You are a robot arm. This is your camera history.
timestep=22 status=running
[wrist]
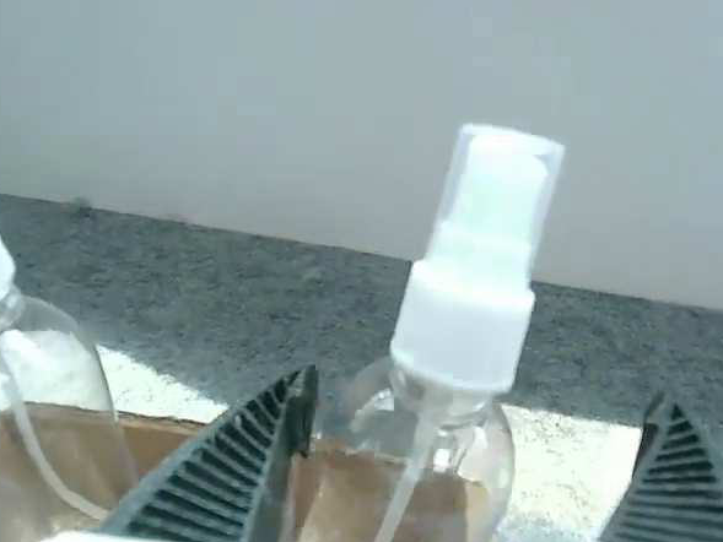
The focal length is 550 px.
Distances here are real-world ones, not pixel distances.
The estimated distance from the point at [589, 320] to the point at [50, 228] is 12 inches.
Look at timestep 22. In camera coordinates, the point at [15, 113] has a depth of 13 inches.
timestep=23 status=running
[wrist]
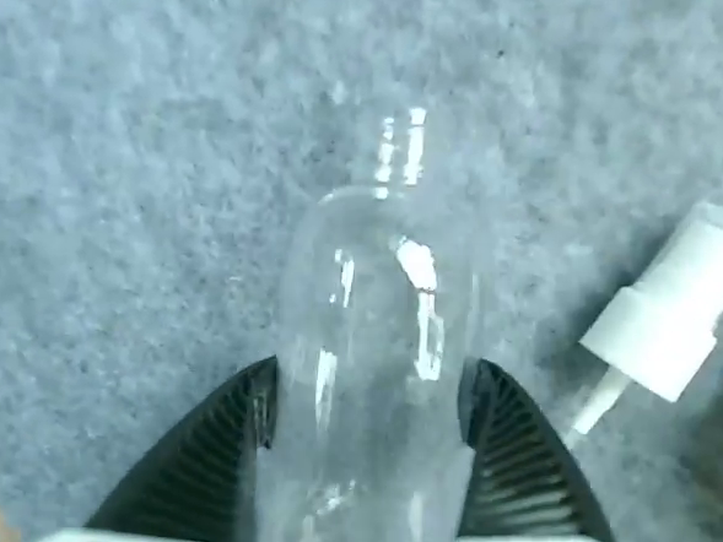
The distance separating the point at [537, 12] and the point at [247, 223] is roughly 3 inches.
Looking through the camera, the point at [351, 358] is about 5 inches away.
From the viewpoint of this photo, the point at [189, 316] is 5 inches away.
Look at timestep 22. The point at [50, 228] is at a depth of 13 inches.
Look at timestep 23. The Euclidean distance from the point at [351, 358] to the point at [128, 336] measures 2 inches.
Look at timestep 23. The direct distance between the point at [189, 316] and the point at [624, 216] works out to 4 inches.
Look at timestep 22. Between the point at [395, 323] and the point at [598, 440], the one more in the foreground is the point at [598, 440].
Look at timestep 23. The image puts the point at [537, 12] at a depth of 5 inches.
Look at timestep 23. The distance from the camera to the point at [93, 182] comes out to 5 inches.
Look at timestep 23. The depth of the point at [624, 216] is 5 inches.
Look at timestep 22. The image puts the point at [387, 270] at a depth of 12 inches.
